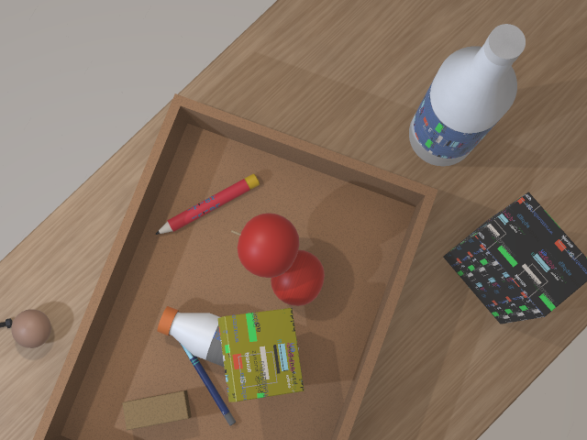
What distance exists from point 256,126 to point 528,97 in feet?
1.068

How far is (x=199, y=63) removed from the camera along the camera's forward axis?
6.581ft

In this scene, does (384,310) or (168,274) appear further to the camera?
(168,274)

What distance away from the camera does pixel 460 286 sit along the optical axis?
1.002 metres

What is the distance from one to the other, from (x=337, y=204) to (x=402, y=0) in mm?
258

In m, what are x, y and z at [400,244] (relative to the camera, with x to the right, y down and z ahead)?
(0.120, 0.027, 1.005)

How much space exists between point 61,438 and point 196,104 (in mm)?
391

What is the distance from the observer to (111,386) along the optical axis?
977 millimetres

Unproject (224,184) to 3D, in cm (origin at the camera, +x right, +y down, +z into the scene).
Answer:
(-7.9, -4.0, 101.4)

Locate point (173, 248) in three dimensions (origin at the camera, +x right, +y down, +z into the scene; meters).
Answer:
(-0.136, 0.033, 1.002)

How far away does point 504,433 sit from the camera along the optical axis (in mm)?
1887

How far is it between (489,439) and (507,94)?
122.9 cm

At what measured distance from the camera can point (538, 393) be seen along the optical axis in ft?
6.235

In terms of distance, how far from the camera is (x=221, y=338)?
0.910m

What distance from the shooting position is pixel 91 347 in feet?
3.144

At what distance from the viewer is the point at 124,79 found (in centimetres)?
199.8

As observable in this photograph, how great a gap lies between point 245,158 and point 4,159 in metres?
1.121

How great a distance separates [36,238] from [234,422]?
307 millimetres

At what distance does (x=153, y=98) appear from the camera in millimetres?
1992
